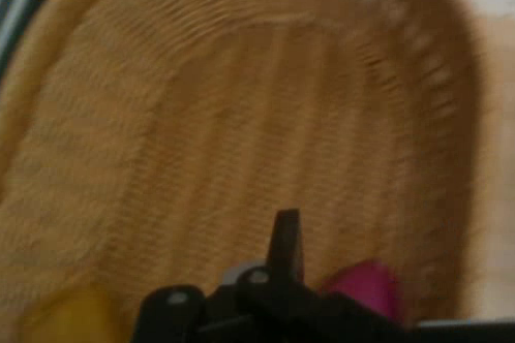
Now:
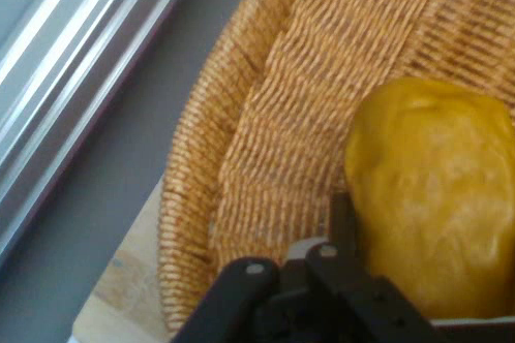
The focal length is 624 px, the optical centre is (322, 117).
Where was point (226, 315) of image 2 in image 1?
on the gripper
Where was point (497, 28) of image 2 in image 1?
[175, 163]
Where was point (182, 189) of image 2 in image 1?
out of view
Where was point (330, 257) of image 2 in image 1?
on the gripper
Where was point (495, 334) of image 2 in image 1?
on the gripper
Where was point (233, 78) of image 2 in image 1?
out of view
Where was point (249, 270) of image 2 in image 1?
on the gripper
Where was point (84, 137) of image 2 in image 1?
out of view
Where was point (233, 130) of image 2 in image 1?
out of view
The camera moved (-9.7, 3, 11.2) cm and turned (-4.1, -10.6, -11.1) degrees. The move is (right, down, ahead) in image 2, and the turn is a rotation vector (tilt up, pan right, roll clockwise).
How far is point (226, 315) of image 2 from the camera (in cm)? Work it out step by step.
Match in image 1: it moves with the camera, so can't triangulate
Estimated depth ≈ 11.6 cm
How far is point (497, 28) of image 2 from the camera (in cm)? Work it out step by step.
Match in image 1: (175, 163)
Lens distortion: small
Without the rotation = (175, 163) rotated by (4.1, 10.6, 11.1) degrees = (291, 100)
Parallax in x = 291 - 497 = -206 px
Pixels from centre = 291 - 322 = -31 px
Depth = (focal length · move right - pixels from centre · move ahead) / parallax = (624 · (-9.7) - (-31) · 11.2) / (-206) = (-6052.8 - (-347.2)) / (-206) = -5705.6 / (-206) = 27.7 cm
